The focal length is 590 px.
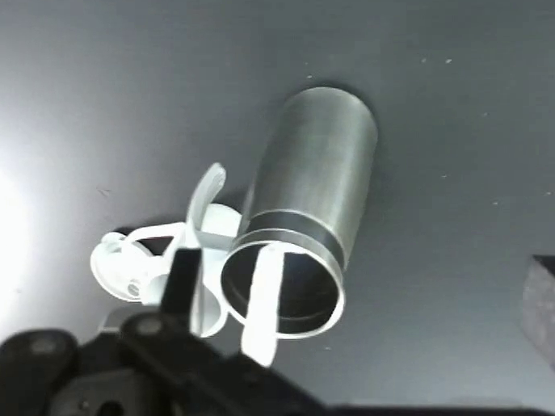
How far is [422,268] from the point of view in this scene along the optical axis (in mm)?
647

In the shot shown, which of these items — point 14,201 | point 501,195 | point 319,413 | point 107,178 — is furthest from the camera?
point 14,201

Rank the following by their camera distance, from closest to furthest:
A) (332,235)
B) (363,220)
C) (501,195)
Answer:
(332,235) → (501,195) → (363,220)

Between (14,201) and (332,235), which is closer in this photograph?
(332,235)

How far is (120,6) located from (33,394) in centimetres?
51.9

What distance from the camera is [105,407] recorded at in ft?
0.370

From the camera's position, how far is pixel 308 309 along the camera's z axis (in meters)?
0.420

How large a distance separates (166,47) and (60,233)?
11.77 inches

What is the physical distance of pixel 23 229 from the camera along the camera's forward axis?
2.432 ft

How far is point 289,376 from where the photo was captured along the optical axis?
79.1 centimetres

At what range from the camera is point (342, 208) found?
0.426m

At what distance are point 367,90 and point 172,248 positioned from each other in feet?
0.802

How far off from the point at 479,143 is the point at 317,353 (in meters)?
0.344

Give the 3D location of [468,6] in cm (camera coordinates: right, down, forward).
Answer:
(15.6, -16.5, 49.0)

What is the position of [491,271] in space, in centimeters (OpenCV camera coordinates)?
(22.3, 6.6, 63.0)

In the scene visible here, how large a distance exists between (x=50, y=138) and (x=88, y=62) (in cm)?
11.2

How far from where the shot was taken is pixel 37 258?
2.512ft

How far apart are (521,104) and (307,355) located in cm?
40.3

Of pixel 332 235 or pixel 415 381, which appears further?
pixel 415 381

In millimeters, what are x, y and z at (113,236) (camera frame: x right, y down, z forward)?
(-198, 34, 706)

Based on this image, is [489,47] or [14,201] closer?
[489,47]

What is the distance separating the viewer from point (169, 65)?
574 millimetres

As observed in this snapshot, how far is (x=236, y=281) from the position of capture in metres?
0.403
